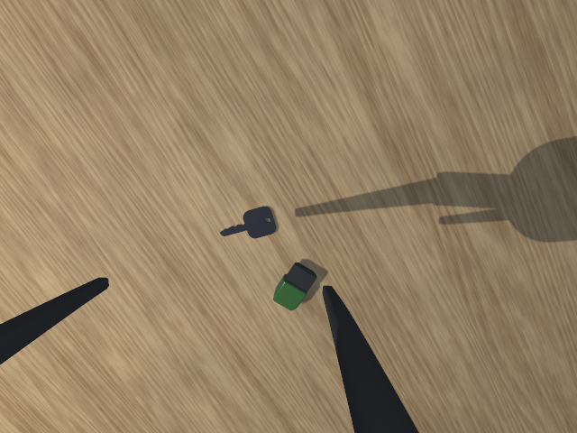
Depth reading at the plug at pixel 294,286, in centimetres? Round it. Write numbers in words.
Twenty-three centimetres

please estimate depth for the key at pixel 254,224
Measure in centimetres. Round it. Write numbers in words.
Twenty-three centimetres

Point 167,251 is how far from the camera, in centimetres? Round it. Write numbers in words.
Twenty-five centimetres

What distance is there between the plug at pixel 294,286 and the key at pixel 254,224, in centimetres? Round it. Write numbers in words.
Six centimetres

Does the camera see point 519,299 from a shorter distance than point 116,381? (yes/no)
Yes

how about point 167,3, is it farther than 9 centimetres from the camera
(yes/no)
Yes

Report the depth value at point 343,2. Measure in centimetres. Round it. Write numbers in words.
Nineteen centimetres

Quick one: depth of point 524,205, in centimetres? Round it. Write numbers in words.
Twenty-two centimetres

